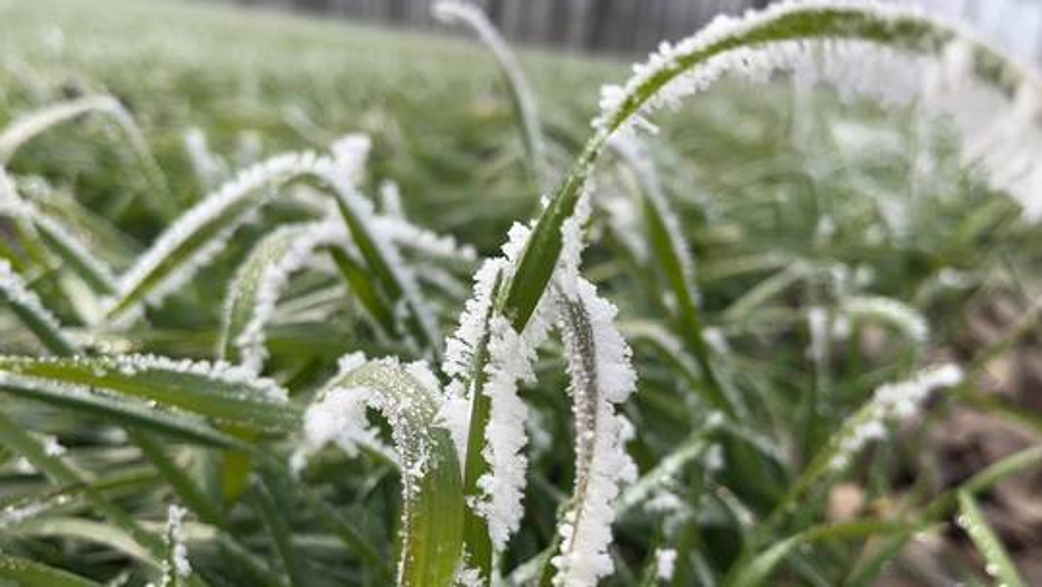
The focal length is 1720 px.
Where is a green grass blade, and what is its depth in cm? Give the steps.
Pixel: (674, 263)
Edge pixels: (630, 139), (730, 416)
Size in pixels = √((730 − 630)² + (416 − 139)²) = 294 px
Real size ≈ 4.6 cm
Depth = focal length × real size ÷ size in pixels = 1720 × 4.6 ÷ 294 = 26.9 cm
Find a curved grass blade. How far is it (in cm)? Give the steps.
Pixel: (234, 211)
Edge pixels: (130, 269), (384, 238)
Size in pixels = √((384 − 130)² + (269 − 238)²) = 256 px
Real size ≈ 3.7 cm
Depth = focal length × real size ÷ size in pixels = 1720 × 3.7 ÷ 256 = 24.9 cm
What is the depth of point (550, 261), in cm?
18.0
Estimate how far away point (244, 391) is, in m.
0.21
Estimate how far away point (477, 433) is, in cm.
18.3
